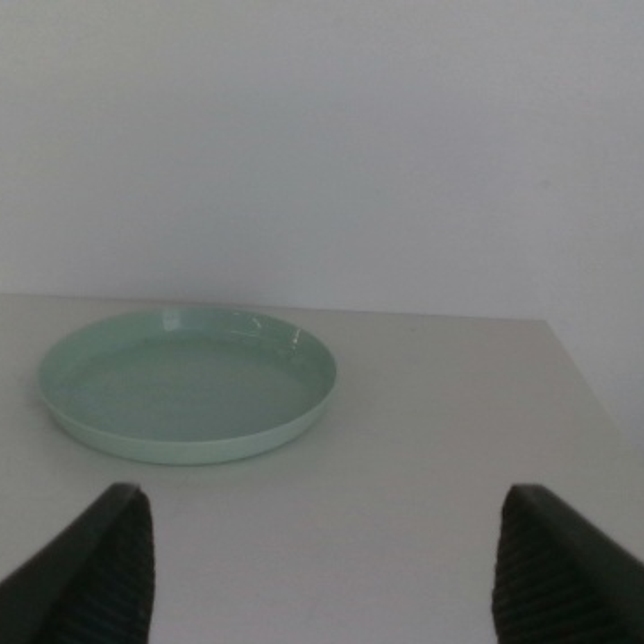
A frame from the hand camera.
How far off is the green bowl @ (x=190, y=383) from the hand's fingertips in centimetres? 41.8
